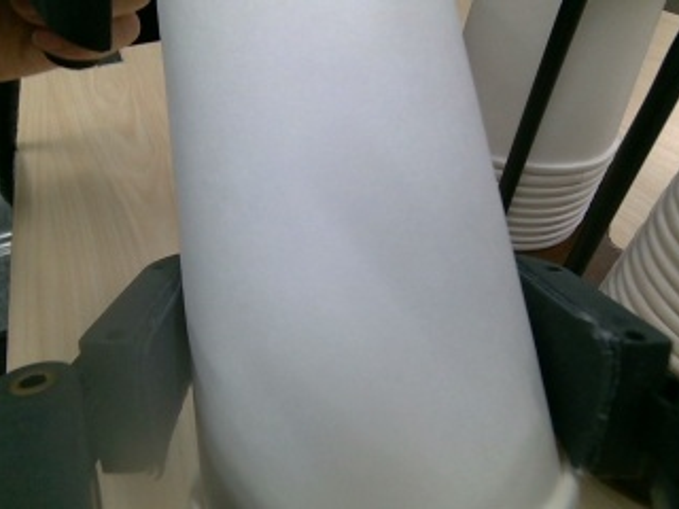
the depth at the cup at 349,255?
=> 5.6 centimeters
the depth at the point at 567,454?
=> 6.9 centimeters
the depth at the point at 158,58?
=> 37.6 centimeters
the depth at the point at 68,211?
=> 23.5 centimeters
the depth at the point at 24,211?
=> 23.4 centimeters
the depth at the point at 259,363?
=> 5.7 centimeters
